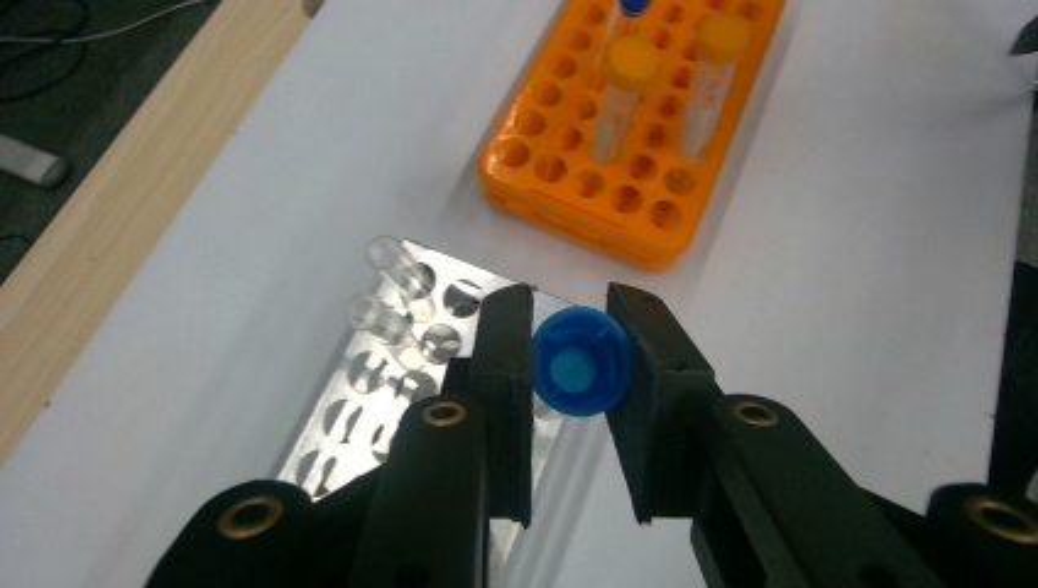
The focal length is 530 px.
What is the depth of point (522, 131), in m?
0.313
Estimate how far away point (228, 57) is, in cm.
41.3
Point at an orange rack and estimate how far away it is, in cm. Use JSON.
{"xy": [625, 204], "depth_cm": 29.5}
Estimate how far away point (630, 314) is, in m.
0.093
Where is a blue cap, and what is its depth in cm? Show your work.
Pixel: (581, 349)
Edge pixels: (582, 307), (582, 415)
Size in pixels = 415 - 307 = 108 px
Physical size ~ 1.8 cm
Distance = focal length * physical size / size in pixels = 530 * 1.8 / 108 = 8.8 cm
